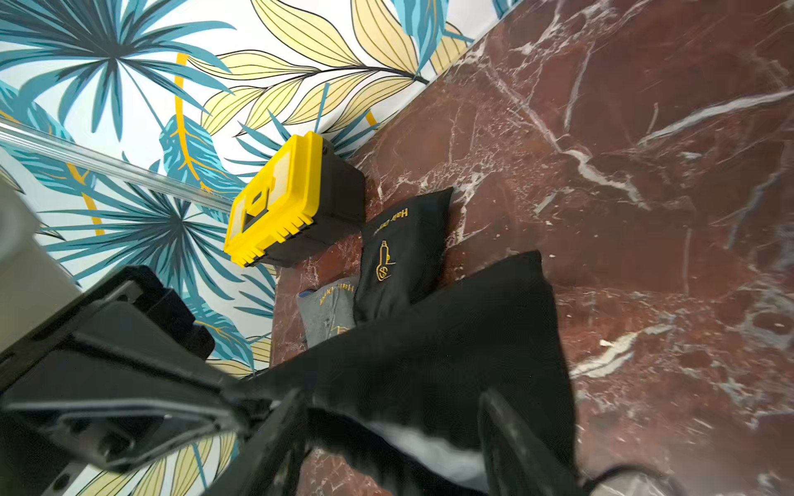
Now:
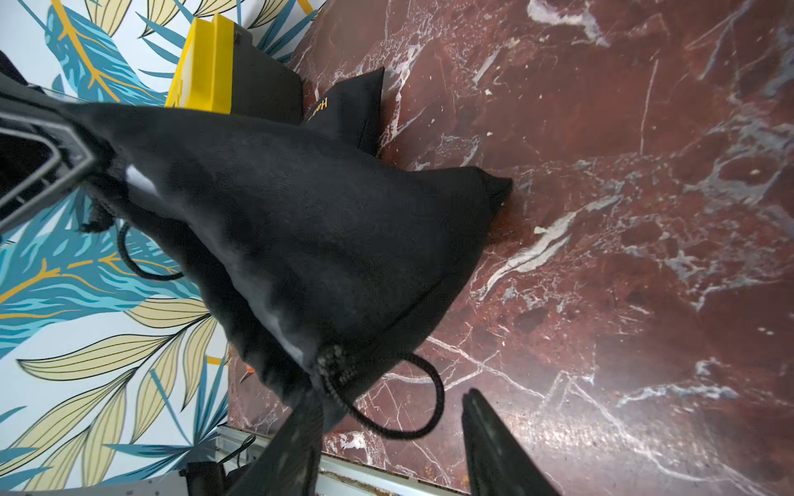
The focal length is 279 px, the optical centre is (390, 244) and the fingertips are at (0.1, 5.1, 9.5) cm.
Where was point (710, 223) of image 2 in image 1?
[751, 359]
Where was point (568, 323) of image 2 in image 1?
[640, 428]
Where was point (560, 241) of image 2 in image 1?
[625, 355]
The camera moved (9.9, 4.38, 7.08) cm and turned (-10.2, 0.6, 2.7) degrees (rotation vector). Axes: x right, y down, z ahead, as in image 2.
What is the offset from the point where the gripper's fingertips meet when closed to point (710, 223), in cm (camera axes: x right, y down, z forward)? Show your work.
Match in image 1: (751, 359)
Lens distortion: small, but non-square pixels can throw off triangulation
Depth ≈ 16.8 cm
Right of the camera = (x - centre x) * depth / focal length = (710 - 390) * 16.8 / 279 = 19.3 cm
Down from the camera = (y - centre y) * depth / focal length = (223 - 244) * 16.8 / 279 = -1.3 cm
Offset = (right, down, depth) - fingertips = (19.3, -1.3, 16.8) - (0.1, 5.1, 9.5) = (19.2, -6.4, 7.3) cm
If I closed now, would that point be between the fingertips? no
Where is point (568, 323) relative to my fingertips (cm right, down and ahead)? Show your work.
Match in image 1: (640, 428)
Lens distortion: small
With the camera's turn undone = (640, 428) rotated by (10.2, -0.6, -2.7) degrees = (620, 352)
Parallax in x = 620 - 568 = 52 px
Pixels from centre = 620 - 390 = 230 px
Depth = (focal length * move right - pixels from centre * move ahead) / parallax = (279 * 9.9 - 230 * 7.08) / 52 = (2762.1 - 1628.4) / 52 = 1133.7 / 52 = 21.8 cm
Right of the camera ≈ 14.0 cm
Down from the camera ≈ 5.8 cm
Offset = (right, down, depth) - fingertips = (14.0, 5.8, 21.8) - (0.1, 5.1, 9.5) = (13.9, 0.7, 12.3) cm
If I closed now, would that point be between the fingertips? no
